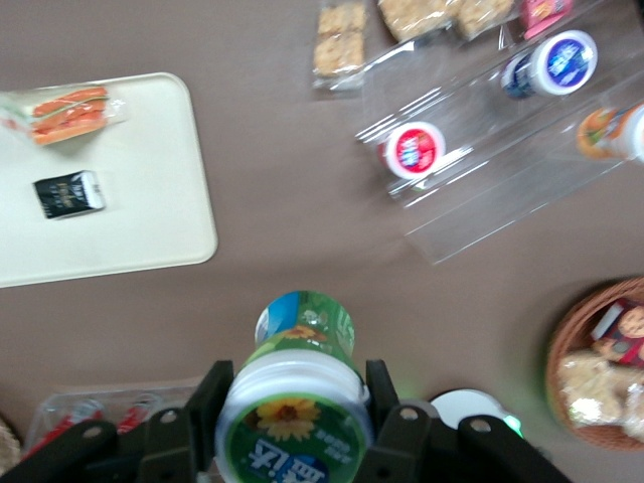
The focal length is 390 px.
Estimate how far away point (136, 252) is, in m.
0.58
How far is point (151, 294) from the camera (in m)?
0.60
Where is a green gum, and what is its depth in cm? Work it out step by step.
Location: (293, 405)
Edges: (231, 386), (366, 386)
Span in pixels = 366 - 231 = 135 px
Physical span ~ 4.5 cm
Distance = focal length * physical span / span in pixels = 390 * 4.5 / 135 = 13.0 cm
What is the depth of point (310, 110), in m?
0.54
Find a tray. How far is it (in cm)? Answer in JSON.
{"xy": [151, 181], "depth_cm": 55.5}
